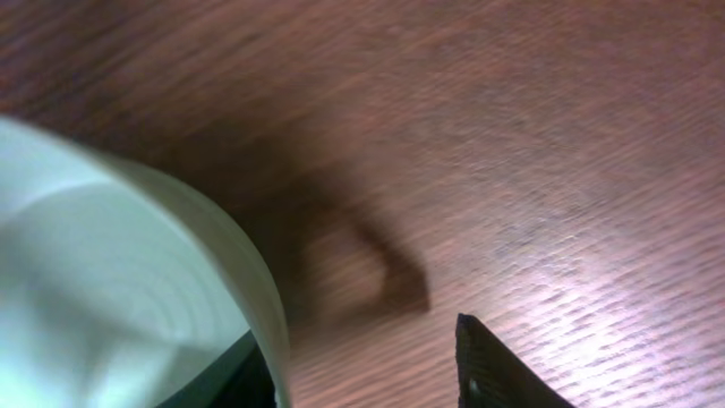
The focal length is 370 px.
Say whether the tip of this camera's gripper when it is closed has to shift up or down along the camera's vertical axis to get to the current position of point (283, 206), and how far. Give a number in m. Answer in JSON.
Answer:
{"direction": "up", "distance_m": 0.034}

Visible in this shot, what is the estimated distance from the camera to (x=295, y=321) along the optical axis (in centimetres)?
10.9

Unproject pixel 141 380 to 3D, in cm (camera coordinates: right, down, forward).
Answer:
(-6.6, 5.4, 11.0)

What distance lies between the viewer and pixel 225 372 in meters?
0.066

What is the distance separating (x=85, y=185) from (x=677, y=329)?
176 millimetres

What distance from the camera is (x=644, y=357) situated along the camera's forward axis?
11.0cm

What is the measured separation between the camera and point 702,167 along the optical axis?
3.99 inches

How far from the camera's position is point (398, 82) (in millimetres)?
98

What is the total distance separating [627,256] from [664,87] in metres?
0.047

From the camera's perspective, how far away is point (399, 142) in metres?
0.101

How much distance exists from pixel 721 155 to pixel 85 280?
18.3cm

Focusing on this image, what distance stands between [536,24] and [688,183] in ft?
0.203

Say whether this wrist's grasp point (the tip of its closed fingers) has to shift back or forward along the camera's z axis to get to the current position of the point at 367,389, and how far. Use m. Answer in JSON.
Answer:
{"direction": "forward", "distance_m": 0.018}

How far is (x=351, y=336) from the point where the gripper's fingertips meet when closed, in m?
0.016

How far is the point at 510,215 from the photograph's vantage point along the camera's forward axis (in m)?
0.104

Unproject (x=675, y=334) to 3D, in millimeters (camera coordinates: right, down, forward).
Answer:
(95, 40, 109)

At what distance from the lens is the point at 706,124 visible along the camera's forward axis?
99 mm

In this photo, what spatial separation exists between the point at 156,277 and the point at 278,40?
74 mm

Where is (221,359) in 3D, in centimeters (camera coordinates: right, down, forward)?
(-2.6, 3.0, 7.0)

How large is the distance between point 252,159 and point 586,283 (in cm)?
10.3

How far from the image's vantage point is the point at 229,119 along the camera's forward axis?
0.327 feet

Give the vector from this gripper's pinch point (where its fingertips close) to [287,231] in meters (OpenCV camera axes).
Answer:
(-0.020, -0.027, 0.010)
